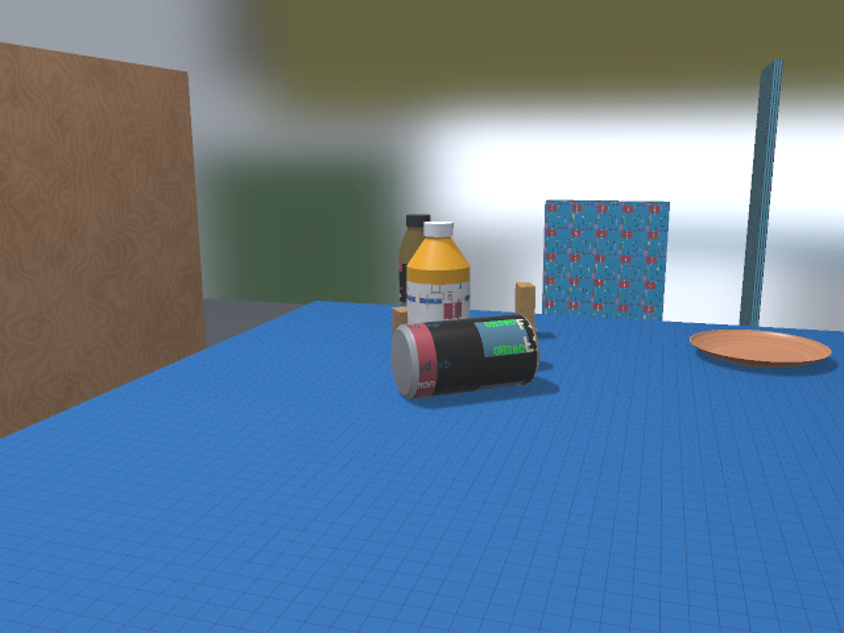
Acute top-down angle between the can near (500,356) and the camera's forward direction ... 70°
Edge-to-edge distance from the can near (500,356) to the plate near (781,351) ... 20.2 cm
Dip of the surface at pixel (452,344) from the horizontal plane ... 55°
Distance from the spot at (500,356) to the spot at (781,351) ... 34.9 cm
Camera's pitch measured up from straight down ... 78°
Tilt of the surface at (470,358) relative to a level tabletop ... 78°
